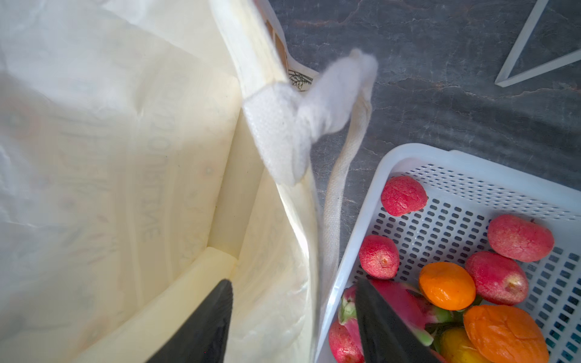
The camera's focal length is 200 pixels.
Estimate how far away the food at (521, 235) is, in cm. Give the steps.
True size ≈ 4.6 cm
Edges: (513, 258), (526, 221)
Size in pixels = √((526 − 513)² + (258 − 221)²) = 39 px
Distance = focal length × true size / size in pixels = 200 × 4.6 / 39 = 23.6 cm
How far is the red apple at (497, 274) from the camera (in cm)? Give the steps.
True size ≈ 5.6 cm
Edges: (489, 301), (503, 256)
Size in pixels = √((503 − 489)² + (301 − 256)²) = 47 px
Distance = focal length × true size / size in pixels = 200 × 5.6 / 47 = 23.8 cm
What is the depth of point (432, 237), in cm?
30.9
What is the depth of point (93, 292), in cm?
18.9
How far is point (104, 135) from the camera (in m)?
0.188
